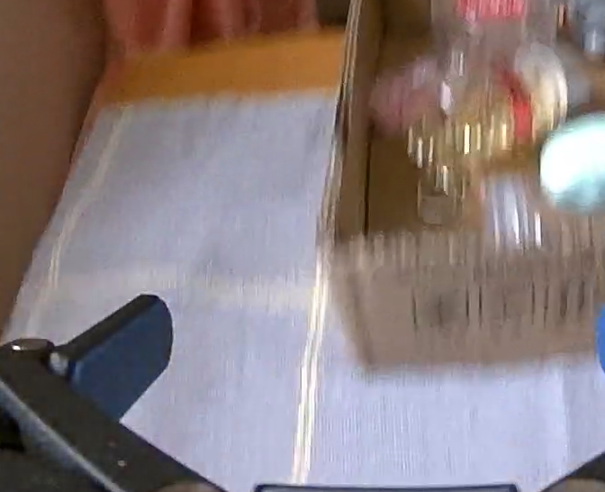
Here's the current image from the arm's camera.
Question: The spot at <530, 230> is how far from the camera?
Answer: 234 mm

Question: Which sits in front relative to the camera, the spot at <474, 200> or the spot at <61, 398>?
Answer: the spot at <61, 398>

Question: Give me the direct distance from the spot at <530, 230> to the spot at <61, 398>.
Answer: 189 mm

